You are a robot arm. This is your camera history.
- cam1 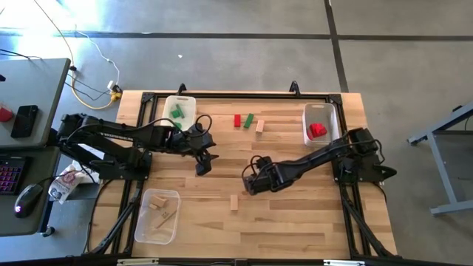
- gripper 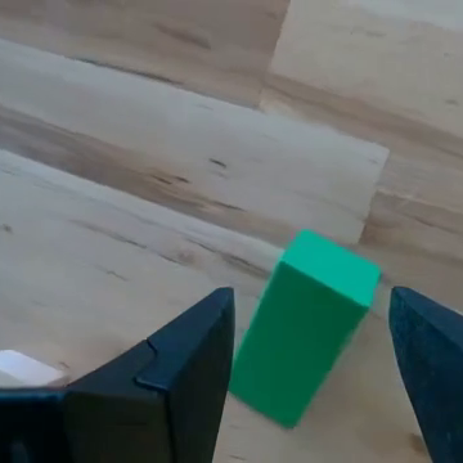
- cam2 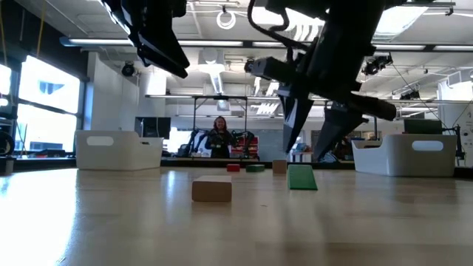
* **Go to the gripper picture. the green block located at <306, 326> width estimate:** 31 mm.
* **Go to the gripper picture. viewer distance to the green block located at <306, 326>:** 130 mm.
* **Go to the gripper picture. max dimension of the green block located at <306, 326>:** 65 mm.
